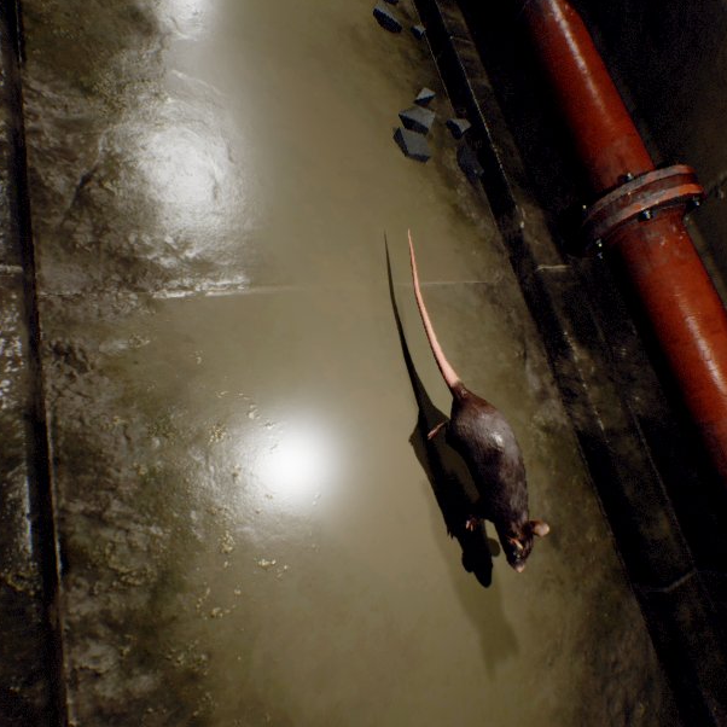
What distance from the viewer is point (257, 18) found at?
59.1 inches

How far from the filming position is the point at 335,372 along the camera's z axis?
3.86ft

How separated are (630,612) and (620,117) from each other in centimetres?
180

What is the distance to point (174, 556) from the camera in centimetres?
87

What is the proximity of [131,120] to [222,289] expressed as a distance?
0.58 m

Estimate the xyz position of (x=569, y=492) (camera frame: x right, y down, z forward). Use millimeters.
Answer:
(774, 481, 1442)

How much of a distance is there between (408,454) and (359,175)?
1054 mm

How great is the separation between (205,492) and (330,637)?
1.54ft

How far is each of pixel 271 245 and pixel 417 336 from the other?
1.87 feet

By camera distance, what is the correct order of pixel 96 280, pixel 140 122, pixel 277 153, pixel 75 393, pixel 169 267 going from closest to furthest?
pixel 75 393, pixel 96 280, pixel 169 267, pixel 140 122, pixel 277 153

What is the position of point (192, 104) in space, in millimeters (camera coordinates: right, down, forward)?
(-553, -841, 1254)

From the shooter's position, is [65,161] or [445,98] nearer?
[65,161]

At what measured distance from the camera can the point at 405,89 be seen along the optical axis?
5.82 ft

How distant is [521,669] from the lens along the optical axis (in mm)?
1141

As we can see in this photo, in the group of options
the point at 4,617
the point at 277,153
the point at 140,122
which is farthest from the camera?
the point at 277,153

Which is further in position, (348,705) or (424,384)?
(424,384)

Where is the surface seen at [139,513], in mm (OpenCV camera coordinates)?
(-496, 333, 869)

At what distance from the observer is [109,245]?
101cm

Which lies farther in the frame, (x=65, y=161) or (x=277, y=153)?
(x=277, y=153)

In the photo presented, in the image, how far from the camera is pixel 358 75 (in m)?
1.66

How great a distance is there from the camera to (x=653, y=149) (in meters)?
1.44

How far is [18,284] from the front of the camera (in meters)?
0.80

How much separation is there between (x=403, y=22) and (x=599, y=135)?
1245mm
